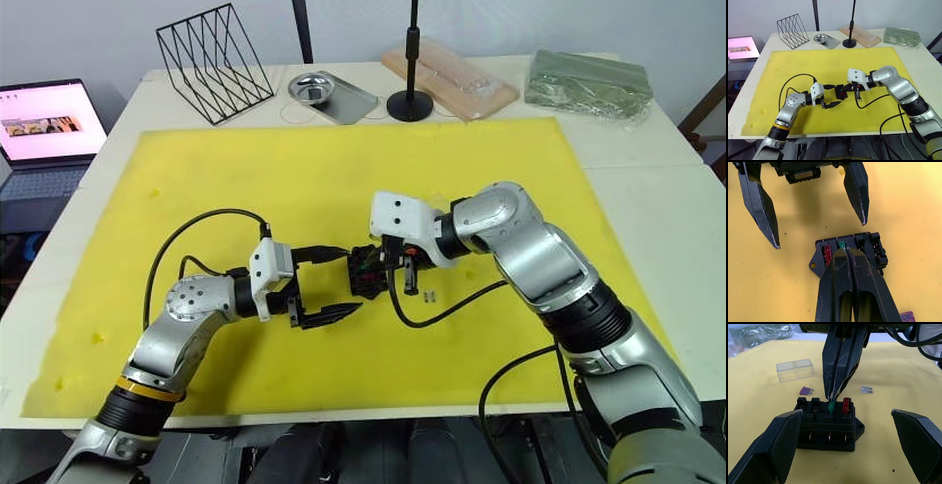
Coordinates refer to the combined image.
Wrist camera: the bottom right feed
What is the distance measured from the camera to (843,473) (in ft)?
0.356

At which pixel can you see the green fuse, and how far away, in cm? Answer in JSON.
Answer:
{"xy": [832, 406], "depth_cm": 12.3}

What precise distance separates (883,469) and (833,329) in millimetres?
124

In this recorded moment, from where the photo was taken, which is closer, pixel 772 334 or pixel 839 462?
pixel 839 462

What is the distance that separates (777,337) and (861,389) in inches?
21.52

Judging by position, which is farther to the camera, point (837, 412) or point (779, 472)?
point (837, 412)

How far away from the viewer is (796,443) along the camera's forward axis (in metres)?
0.090

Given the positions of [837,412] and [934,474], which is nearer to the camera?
[934,474]

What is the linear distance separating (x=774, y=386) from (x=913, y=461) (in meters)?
0.229

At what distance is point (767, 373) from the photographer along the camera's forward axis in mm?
278

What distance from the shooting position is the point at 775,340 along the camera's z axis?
512 millimetres

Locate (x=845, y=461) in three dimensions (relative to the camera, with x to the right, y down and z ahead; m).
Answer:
(0.009, 0.052, 0.117)

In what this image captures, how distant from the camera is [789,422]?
0.077 m

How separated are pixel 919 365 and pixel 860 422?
0.208m

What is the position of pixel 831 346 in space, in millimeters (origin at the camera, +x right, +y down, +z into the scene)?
(-3, -48, 109)

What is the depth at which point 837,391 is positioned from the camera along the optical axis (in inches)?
4.56

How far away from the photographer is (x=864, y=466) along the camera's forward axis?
11.1 cm

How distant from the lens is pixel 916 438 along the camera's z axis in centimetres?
7.1
